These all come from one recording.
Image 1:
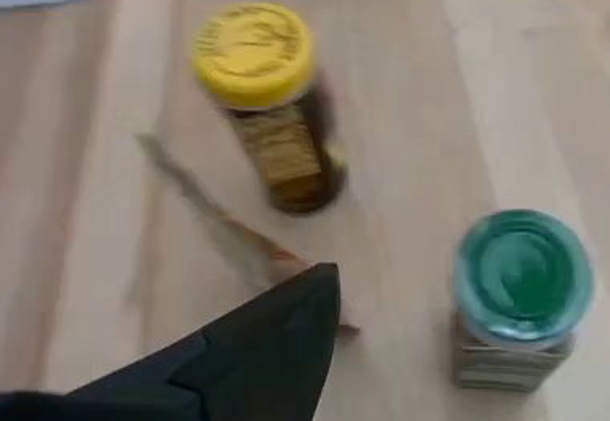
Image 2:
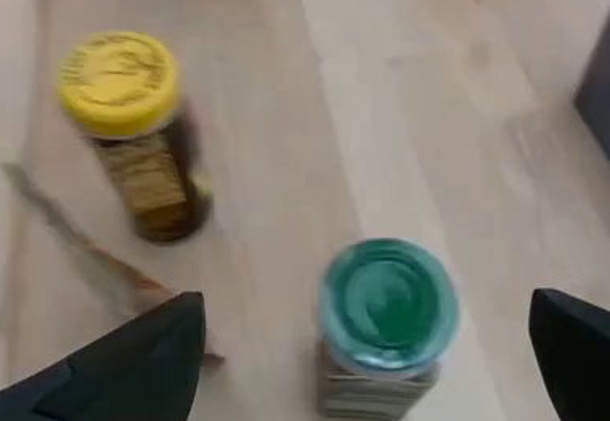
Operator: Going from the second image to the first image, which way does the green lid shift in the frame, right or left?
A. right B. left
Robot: A
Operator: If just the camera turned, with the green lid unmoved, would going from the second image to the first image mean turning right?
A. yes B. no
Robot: B
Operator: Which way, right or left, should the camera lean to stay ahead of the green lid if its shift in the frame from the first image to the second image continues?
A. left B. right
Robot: A
